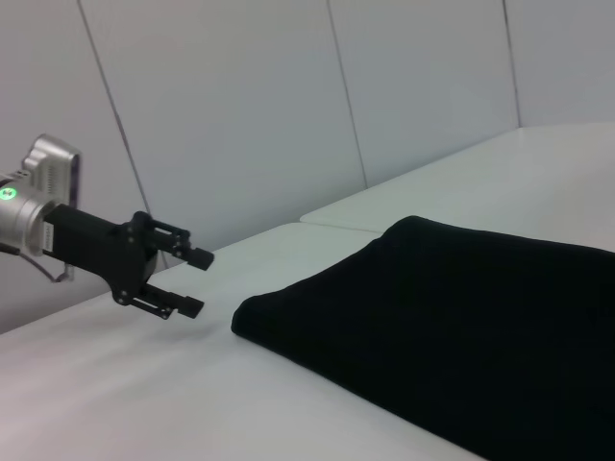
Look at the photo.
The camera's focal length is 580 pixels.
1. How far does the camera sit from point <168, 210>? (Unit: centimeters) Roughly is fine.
Looks like 90 centimeters.
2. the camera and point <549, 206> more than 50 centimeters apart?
Yes
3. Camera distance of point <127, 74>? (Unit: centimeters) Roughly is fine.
85 centimeters, roughly.
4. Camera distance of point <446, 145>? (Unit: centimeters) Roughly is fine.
Roughly 116 centimeters.
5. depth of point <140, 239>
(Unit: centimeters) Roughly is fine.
It's 52 centimeters away.
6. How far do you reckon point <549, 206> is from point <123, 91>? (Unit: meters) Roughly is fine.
Approximately 0.60 meters.
